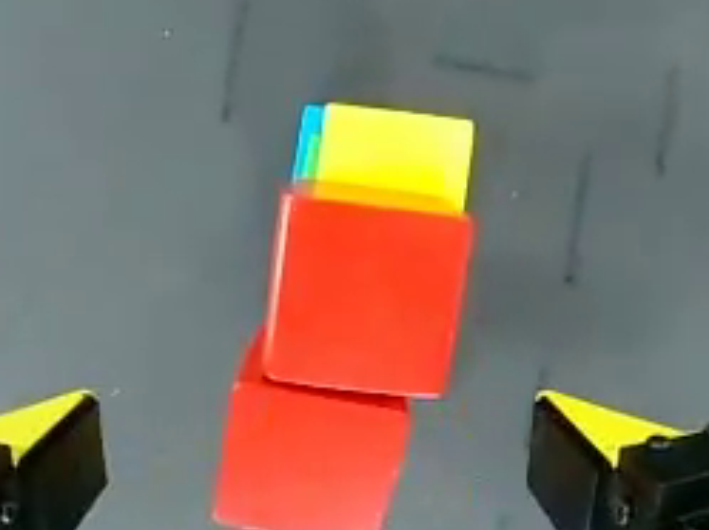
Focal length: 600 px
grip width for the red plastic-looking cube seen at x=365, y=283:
1.2in.
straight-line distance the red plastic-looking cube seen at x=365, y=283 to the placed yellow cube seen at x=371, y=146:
1.3in.
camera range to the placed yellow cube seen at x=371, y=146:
4.6in.
